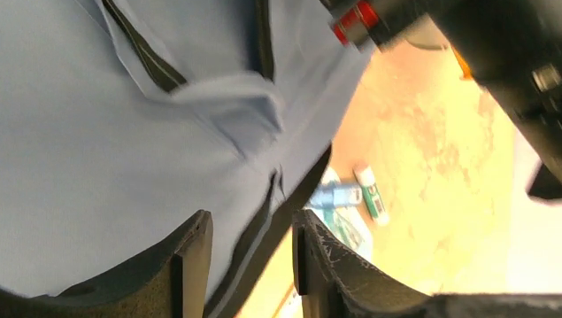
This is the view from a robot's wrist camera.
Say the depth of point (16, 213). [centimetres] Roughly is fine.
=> 19 centimetres
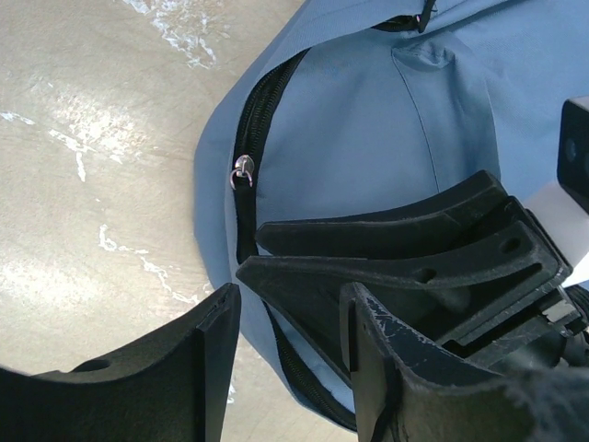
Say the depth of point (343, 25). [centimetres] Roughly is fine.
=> 21 centimetres
